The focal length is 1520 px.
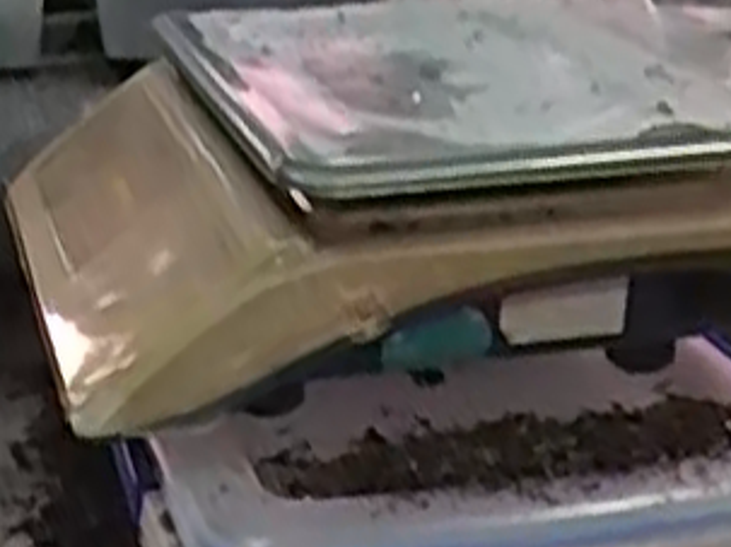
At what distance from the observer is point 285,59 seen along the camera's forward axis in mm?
888

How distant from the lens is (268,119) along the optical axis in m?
0.874

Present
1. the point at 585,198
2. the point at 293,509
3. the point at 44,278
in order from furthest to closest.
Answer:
the point at 44,278
the point at 585,198
the point at 293,509

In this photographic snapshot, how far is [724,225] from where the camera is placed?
66.8 cm

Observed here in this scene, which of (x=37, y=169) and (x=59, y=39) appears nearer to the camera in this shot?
(x=37, y=169)

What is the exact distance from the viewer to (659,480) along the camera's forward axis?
0.621m

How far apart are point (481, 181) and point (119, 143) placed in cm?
26.2

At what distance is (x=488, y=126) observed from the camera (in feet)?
2.216

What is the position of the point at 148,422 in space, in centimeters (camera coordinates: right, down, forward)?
(-9.0, 6.2, 62.4)

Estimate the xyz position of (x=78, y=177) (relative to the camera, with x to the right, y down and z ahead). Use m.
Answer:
(-0.161, -0.054, 0.850)

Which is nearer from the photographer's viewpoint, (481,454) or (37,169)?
(481,454)

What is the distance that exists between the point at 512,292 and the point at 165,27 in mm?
325

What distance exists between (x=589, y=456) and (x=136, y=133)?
0.339 m

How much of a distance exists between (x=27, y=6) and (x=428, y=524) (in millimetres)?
784

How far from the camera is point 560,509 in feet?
1.986

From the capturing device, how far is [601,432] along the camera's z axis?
65.9cm

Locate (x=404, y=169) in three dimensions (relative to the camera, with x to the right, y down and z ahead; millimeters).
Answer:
(16, -43, 634)

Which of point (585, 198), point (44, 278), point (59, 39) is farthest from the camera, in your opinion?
point (59, 39)

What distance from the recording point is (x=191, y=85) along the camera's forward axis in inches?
34.71

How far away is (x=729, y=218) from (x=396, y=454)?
181mm

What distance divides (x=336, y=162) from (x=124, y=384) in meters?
0.123

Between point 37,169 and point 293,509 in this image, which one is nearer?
point 293,509

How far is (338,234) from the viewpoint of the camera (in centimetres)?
62.6
